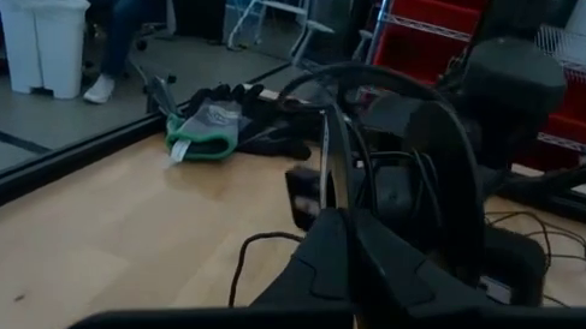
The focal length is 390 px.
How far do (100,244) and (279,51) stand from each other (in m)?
4.399

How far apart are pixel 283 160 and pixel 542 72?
12.75 inches

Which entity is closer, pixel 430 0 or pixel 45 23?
pixel 430 0

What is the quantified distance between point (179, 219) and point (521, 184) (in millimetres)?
452

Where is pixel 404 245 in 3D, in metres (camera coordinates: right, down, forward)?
(0.023, 0.017, 0.079)

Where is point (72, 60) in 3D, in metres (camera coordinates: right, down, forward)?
(-1.340, -0.636, 2.432)

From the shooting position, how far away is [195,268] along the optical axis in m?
0.301

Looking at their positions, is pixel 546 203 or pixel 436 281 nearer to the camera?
pixel 436 281

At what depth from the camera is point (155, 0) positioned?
2736 mm

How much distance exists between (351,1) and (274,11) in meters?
1.844

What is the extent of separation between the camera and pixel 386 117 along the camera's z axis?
22.9cm

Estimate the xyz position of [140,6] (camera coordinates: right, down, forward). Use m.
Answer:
(-1.009, -1.049, 2.613)

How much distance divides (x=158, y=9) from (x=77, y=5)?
1.935 feet

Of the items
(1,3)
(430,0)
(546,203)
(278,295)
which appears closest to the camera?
(278,295)

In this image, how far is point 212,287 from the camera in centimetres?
28.6

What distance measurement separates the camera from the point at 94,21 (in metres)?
2.689

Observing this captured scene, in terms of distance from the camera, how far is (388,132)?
0.731 feet

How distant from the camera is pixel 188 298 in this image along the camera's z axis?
0.273m

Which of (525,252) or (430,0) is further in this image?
(430,0)

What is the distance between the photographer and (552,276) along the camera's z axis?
0.379 m

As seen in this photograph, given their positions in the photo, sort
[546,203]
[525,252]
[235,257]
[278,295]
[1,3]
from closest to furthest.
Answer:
1. [278,295]
2. [525,252]
3. [235,257]
4. [546,203]
5. [1,3]

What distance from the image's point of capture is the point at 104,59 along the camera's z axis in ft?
8.694
